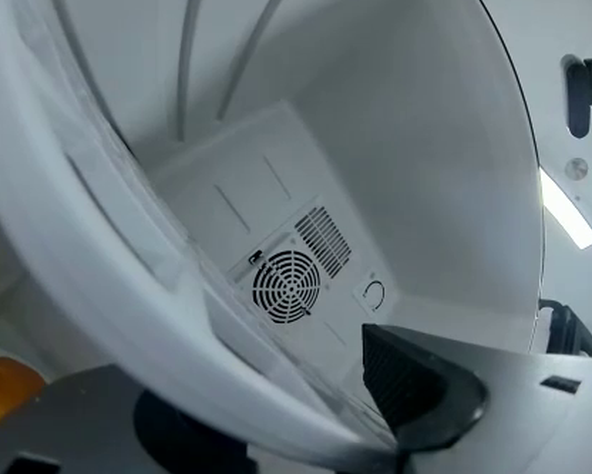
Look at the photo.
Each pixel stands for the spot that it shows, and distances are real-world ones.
- direct distance the point at (286, 318)–the point at (291, 172): 15.7 cm
- the point at (373, 138) compared to the point at (286, 318), nearer: the point at (373, 138)
- the point at (145, 147) depth: 12.1 cm
- the point at (291, 172) depth estimate: 22.7 cm
- the point at (350, 231) range from camera: 27.3 cm
- the point at (291, 239) depth estimate: 22.6 cm
- the point at (191, 50) z-depth: 6.8 cm
